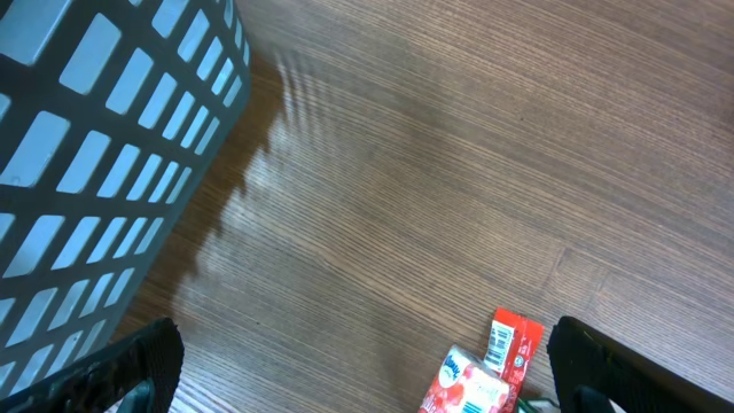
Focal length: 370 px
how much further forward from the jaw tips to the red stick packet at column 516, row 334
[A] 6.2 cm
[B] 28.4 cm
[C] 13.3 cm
[C] 13.3 cm
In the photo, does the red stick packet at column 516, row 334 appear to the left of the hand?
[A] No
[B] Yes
[A] No
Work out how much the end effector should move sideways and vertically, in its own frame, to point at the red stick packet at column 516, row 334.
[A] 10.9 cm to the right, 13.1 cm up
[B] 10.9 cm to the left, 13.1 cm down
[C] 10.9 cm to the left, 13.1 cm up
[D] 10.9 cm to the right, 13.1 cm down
[D] 10.9 cm to the right, 13.1 cm down
